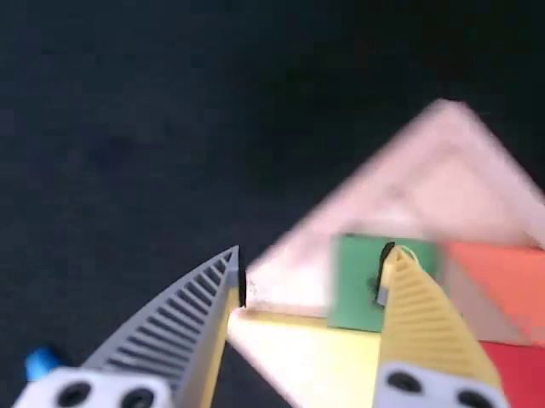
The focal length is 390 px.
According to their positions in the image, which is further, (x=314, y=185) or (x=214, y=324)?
(x=314, y=185)

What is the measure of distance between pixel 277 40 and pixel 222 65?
0.066 ft

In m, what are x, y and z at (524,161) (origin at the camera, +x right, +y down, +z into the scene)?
(0.086, -0.013, 0.128)

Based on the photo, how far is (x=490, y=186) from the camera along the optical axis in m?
0.13

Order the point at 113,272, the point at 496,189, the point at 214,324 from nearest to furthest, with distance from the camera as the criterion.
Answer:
the point at 214,324 → the point at 496,189 → the point at 113,272

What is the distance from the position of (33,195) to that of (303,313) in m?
0.11

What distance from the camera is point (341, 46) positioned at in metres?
0.13

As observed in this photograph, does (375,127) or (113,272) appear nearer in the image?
(375,127)

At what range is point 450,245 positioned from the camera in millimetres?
133

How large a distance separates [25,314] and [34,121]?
3.15 inches

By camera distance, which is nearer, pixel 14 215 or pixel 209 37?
pixel 209 37

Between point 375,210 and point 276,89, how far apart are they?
5.4 centimetres

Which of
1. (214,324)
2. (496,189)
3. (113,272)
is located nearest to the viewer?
(214,324)

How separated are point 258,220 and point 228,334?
4.5cm

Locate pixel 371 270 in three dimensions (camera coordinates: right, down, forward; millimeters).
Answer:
(38, 25, 138)

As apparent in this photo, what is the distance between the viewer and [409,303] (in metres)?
0.10

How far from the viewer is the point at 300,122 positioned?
134 mm

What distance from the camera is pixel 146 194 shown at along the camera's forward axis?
0.14m

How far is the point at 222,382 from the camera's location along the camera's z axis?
6.16 inches

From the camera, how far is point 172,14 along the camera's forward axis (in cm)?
13.1

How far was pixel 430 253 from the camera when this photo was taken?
5.29 inches

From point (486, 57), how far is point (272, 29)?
0.225 feet

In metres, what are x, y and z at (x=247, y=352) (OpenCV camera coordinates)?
(-0.006, 0.058, 0.146)
